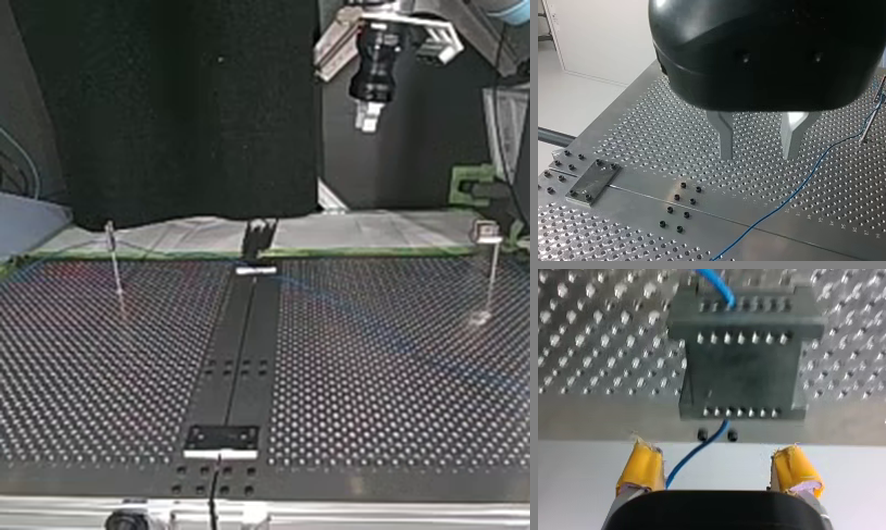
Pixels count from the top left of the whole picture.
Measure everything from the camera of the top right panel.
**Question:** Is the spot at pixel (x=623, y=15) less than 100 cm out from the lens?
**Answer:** nope

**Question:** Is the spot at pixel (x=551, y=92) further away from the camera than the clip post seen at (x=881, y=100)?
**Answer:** yep

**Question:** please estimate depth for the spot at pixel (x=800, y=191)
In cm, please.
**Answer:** roughly 62.0 cm

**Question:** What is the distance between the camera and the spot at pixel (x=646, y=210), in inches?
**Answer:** roughly 22.6 in

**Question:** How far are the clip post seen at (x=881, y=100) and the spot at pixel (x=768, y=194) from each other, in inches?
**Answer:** roughly 12.2 in

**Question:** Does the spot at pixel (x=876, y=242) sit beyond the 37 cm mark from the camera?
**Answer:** yep

